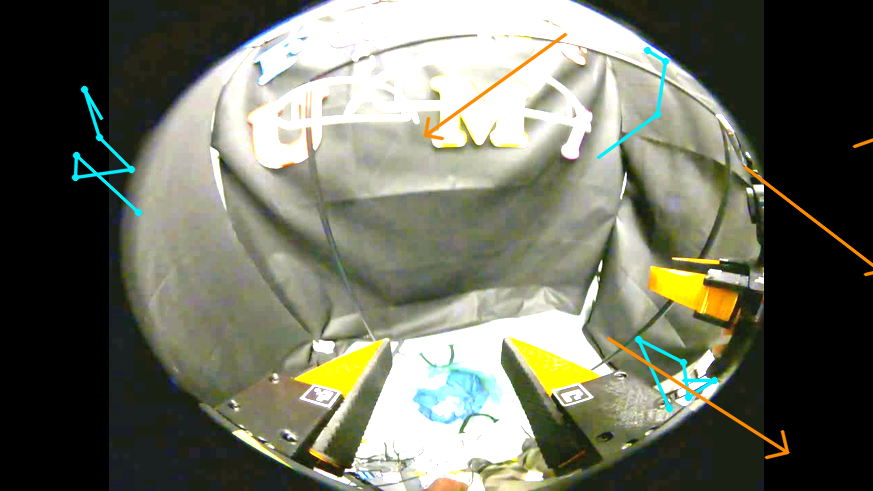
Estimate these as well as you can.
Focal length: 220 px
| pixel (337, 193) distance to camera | 0.632 m |
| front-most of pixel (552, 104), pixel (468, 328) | pixel (552, 104) |
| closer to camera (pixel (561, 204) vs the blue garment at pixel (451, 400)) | the blue garment at pixel (451, 400) |
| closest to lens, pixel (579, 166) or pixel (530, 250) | pixel (579, 166) |
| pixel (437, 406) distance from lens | 0.464 m |
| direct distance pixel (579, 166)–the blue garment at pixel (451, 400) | 1.031 m |
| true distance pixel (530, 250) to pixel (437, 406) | 0.791 m |
